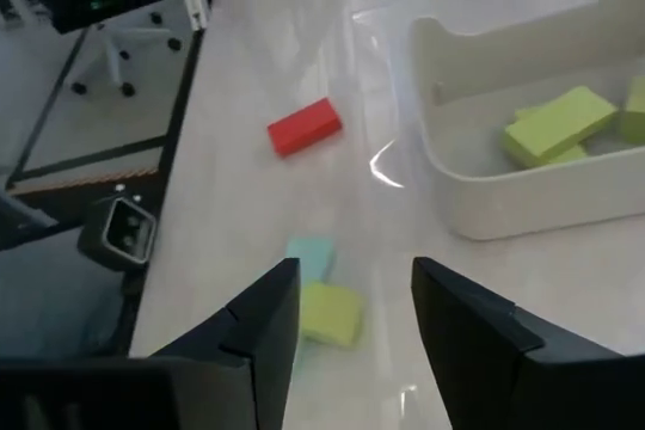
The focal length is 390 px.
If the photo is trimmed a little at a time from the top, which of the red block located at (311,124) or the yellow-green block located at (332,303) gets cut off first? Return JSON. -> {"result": "the red block"}
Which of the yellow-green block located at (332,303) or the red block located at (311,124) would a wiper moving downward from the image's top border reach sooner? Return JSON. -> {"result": "the red block"}
